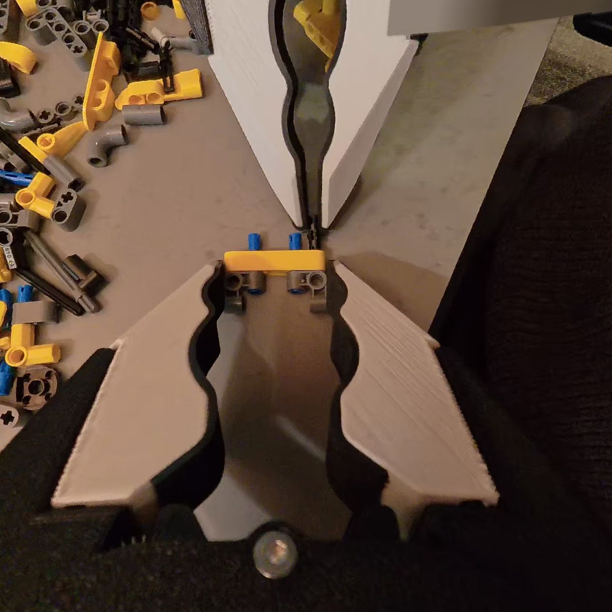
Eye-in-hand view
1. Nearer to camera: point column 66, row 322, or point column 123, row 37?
Point column 66, row 322.
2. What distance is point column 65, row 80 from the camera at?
16.8 cm.
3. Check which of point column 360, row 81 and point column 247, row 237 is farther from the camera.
Point column 247, row 237.
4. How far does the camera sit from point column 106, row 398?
7.7 cm.
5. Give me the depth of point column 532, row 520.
6.2 cm.
